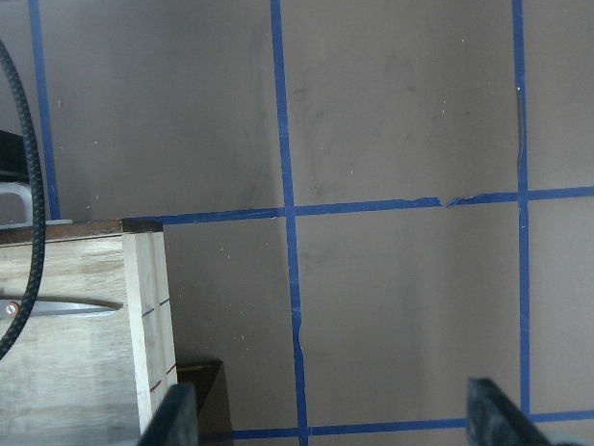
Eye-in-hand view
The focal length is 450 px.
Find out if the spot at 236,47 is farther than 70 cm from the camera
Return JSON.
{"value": false}
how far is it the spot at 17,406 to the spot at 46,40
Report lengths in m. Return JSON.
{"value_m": 0.345}
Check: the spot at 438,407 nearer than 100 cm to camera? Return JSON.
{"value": true}
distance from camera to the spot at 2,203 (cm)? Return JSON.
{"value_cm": 46.4}
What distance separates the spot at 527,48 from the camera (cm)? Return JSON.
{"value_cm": 44.4}
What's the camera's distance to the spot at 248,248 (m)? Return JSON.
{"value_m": 0.466}
